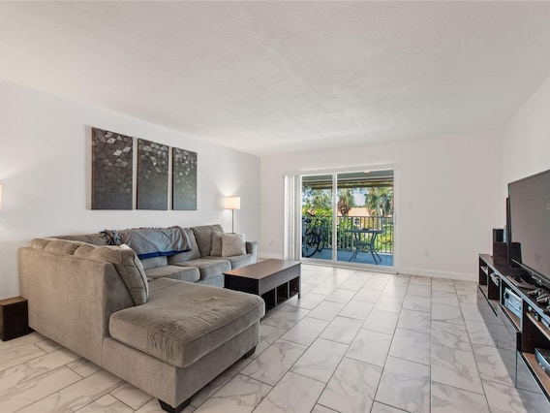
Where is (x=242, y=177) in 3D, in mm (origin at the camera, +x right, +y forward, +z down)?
(-711, 6014, -622)

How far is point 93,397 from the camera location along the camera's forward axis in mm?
1726

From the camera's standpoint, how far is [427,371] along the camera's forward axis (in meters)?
2.06

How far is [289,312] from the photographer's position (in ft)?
10.5

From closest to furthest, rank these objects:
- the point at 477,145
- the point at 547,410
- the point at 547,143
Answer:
the point at 547,410 < the point at 547,143 < the point at 477,145

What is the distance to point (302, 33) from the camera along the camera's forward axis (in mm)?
1959

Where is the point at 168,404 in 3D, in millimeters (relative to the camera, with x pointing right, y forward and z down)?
(-611, 1582, 1139)

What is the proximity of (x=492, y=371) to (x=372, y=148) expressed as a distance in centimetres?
402

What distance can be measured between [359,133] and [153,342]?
412 centimetres

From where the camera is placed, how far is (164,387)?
1589 millimetres

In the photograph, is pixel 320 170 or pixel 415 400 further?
pixel 320 170

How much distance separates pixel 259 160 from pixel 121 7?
493cm

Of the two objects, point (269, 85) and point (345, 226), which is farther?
point (345, 226)

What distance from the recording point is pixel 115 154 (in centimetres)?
355

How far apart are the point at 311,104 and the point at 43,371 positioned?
11.4 feet

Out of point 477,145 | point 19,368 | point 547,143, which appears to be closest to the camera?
point 19,368

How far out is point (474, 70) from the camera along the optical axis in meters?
2.50

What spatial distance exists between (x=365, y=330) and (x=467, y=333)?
37.1 inches

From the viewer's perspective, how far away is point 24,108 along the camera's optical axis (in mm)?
2777

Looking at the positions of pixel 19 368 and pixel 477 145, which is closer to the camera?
pixel 19 368

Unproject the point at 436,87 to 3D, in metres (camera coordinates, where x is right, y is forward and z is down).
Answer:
(1.65, 2.85, -1.21)

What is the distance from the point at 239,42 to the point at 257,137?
8.96 feet

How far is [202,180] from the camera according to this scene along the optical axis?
4997mm
